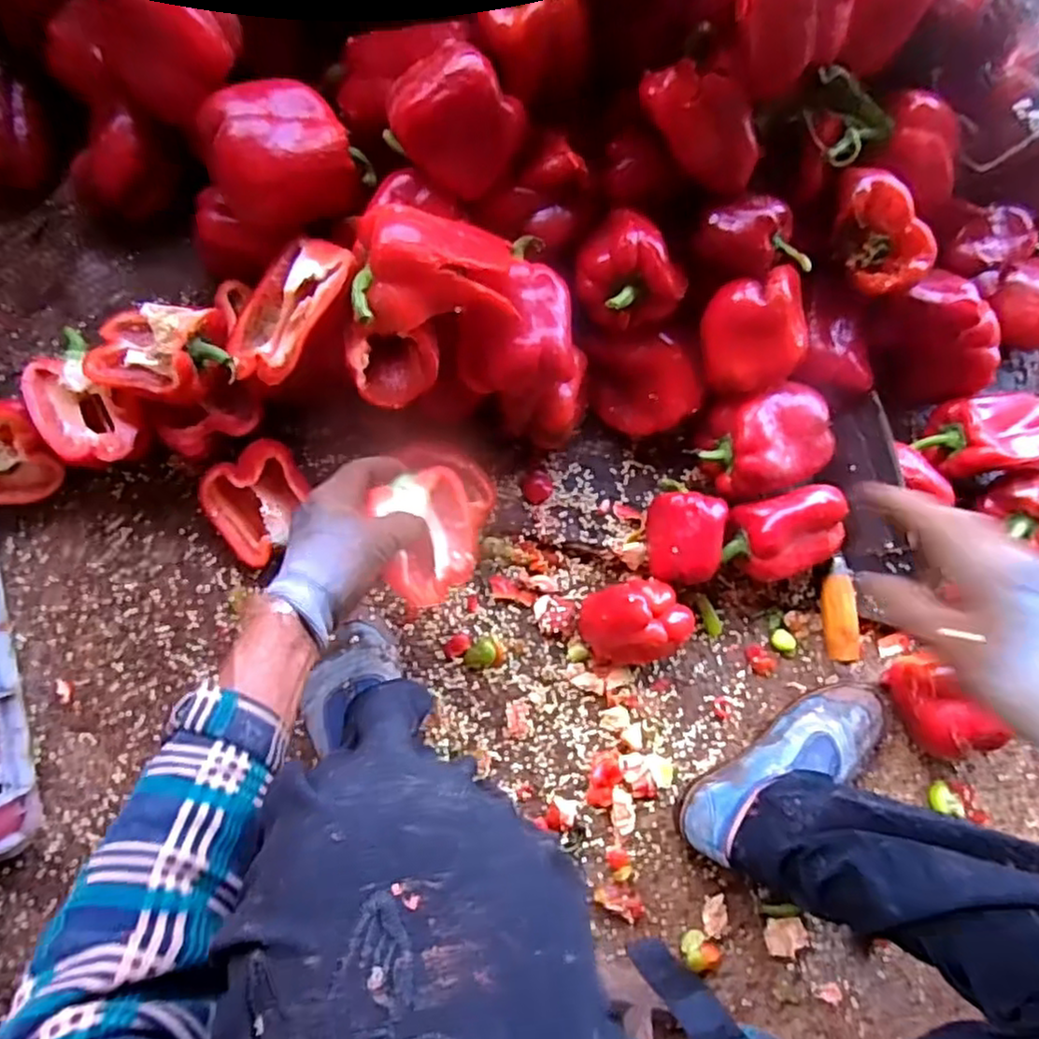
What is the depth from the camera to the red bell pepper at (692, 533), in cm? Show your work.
Opposite edges: (687, 491), (687, 586)
Actual size across the view ≈ 8.9 cm
Size in the image = 586 - 491 = 95 px
Focal length ≈ 690 px
Distance = focal length · actual size / size in the image = 690 · 8.9 / 95 = 64.6 cm
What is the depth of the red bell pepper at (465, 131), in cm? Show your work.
Opposite edges: (406, 70), (508, 171)
Actual size across the view ≈ 10.5 cm
Size in the image = √((508 - 406)² + (171 - 70)²) = 144 px
Distance = focal length · actual size / size in the image = 690 · 10.5 / 144 = 50.3 cm
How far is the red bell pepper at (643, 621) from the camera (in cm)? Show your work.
Opposite edges: (577, 622), (696, 621)
Actual size across the view ≈ 11.0 cm
Size in the image = √((696 - 577)² + (622 - 621)²) = 119 px
Distance = focal length · actual size / size in the image = 690 · 11.0 / 119 = 63.8 cm
